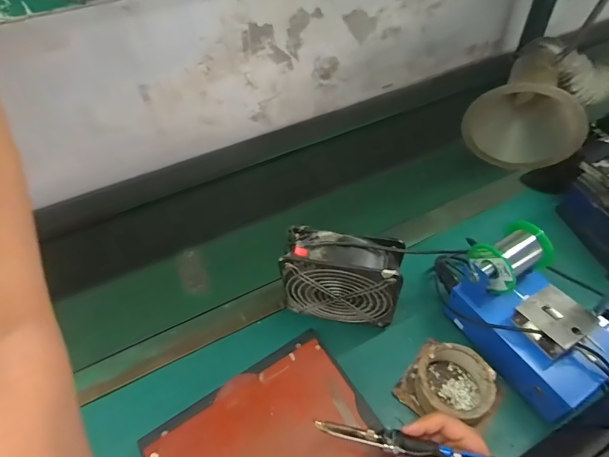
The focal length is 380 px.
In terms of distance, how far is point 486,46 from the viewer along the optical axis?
104.4 cm

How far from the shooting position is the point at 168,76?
0.730 m

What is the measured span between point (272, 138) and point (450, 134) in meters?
0.397

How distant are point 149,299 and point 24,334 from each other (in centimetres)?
48.3

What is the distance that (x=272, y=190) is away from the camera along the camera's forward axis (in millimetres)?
930

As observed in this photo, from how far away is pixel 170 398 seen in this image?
1.629ft

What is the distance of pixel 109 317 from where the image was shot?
554 mm

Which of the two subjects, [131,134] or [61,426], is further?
[131,134]

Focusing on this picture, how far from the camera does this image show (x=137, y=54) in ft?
2.246

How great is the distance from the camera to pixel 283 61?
81.1 centimetres

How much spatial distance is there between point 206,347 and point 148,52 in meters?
0.529

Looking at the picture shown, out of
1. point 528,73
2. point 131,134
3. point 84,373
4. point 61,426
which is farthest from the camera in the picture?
point 131,134

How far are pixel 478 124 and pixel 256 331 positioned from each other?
49.8 centimetres

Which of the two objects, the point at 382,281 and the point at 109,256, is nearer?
the point at 382,281

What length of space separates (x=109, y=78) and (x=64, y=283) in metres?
0.383

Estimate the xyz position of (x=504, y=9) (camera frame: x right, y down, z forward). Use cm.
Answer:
(54.3, -59.5, 99.7)

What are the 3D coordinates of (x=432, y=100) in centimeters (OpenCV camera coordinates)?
(25.1, -25.1, 72.3)

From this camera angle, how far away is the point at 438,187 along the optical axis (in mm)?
778

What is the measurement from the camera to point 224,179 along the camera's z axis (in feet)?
2.955

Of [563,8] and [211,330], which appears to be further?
[563,8]

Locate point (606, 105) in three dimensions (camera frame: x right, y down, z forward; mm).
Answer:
(632, -257, 757)

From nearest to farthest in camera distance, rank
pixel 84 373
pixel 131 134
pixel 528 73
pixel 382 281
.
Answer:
pixel 382 281 → pixel 84 373 → pixel 528 73 → pixel 131 134

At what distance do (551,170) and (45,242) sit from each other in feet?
2.545
